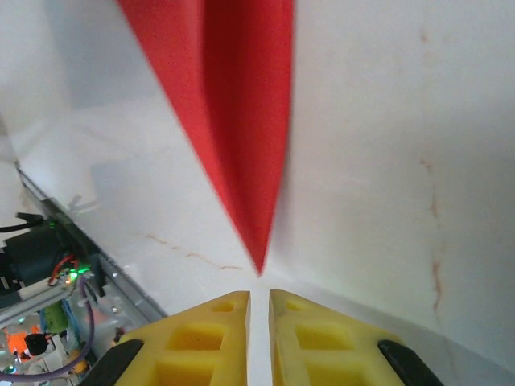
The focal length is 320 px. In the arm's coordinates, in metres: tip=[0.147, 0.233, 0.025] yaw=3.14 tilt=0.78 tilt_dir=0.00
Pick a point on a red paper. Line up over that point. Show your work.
Red paper: at (219, 54)
Spot straight below the gripper: (301, 274)
Gap right in the image ≈ -0.034 m
Gap up in the image ≈ 0.068 m
Image right, in the arm's axes = (cos(yaw), sin(yaw)) = (cos(3.14), sin(3.14)) = (-1.000, 0.002)
Image up, in the arm's axes = (-sin(yaw), cos(yaw)) = (-0.002, -1.000)
Move = gap right × image right + gap up × image up = -0.034 × (-1.000, 0.002) + 0.068 × (-0.002, -1.000) = (0.034, -0.068) m
New position = tip + move = (0.147, 0.233) + (0.034, -0.068) = (0.181, 0.165) m
Distance to move = √(0.034² + (-0.068)²) = 0.076 m
Lined up before moving (within 0.02 m)? 0.076 ≥ 0.02, so no
